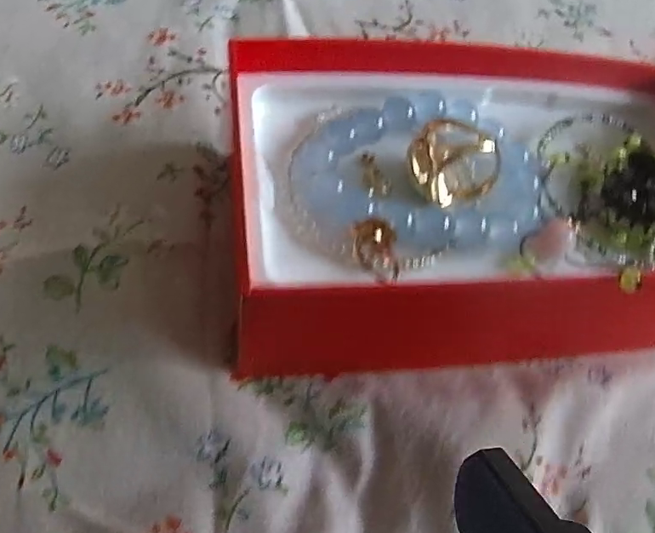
[request] what is distance of the spot at pixel x=116, y=19 to the camera
A. 0.544 m
B. 0.120 m
C. 0.255 m
[reply] C. 0.255 m
[request] From where this photo was taken, how far away is the spot at pixel x=361, y=350?
A. 0.180 m
B. 0.368 m
[reply] A. 0.180 m
[request] Does the camera see the spot at pixel x=410, y=265 at a greater distance than the spot at pixel x=587, y=372?
A. No
B. Yes
[reply] A. No
